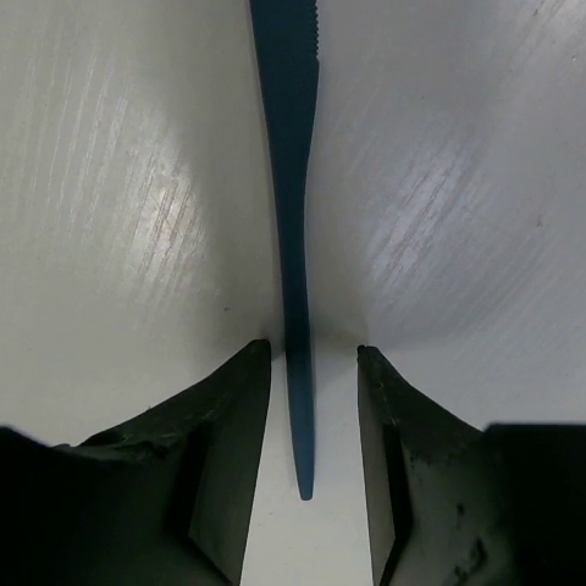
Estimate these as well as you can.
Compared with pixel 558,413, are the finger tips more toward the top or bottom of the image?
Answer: The finger tips are closer to the top edge than pixel 558,413.
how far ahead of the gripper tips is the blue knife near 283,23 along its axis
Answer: Something like 2.8 centimetres.
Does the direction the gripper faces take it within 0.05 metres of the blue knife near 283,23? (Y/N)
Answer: N
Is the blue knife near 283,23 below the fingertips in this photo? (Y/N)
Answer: N.
